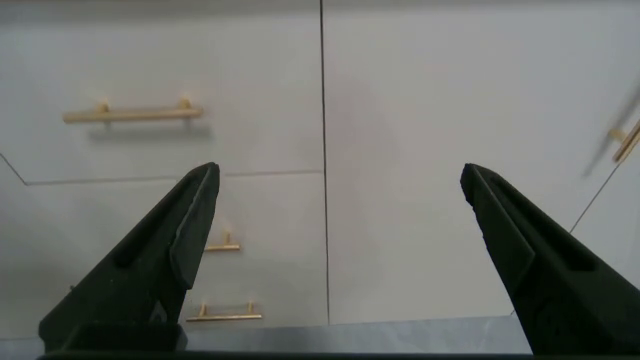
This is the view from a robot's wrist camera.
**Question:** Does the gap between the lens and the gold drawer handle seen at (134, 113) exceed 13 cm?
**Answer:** yes

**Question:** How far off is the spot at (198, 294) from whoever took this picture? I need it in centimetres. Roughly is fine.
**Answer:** approx. 59 cm

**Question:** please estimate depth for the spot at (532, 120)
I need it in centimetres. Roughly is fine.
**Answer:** approx. 34 cm

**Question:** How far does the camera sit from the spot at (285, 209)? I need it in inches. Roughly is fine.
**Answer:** approx. 17 in

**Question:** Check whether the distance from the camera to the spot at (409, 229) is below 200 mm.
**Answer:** no

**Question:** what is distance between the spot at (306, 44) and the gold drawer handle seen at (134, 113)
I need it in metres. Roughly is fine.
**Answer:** approx. 0.18 m

